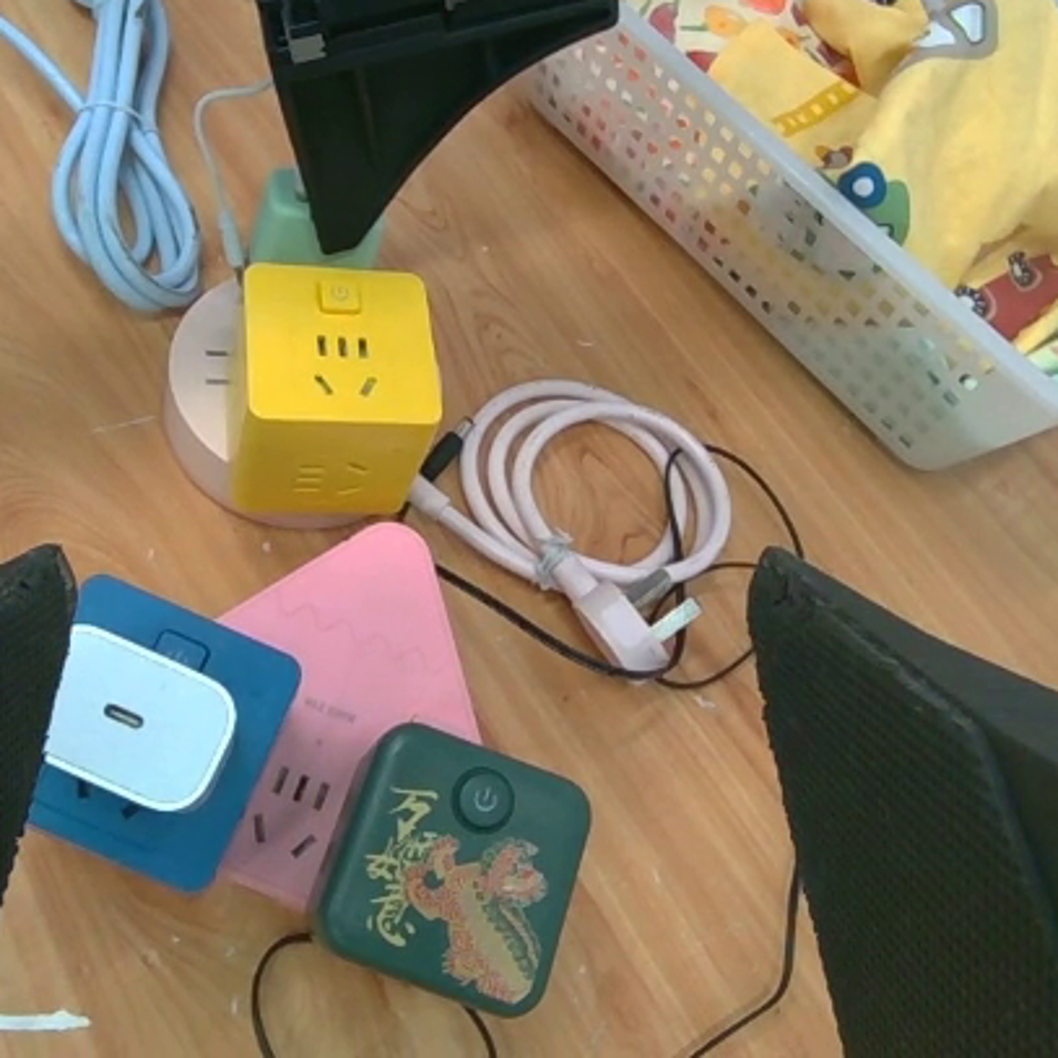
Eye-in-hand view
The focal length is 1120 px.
Q1. To make the white charger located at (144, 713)'s bounding box enclose the yellow cube located at (336, 380) as well, do you extend it on the left or right side?
Options: right | left
A1. right

Q2. Would taping a card over the left half of the image leave the white charger mostly uncovered?
Options: no | yes
A2. no

Q3. If this image were a map with north pointing down, which of the yellow cube located at (336, 380) or the white charger would lie further north?
Options: the white charger | the yellow cube
A3. the white charger

Q4. If the camera swivels sideways, in which direction, left or right, does the yellow cube located at (336, 380) get centred before it is lost?
Options: left | right
A4. left

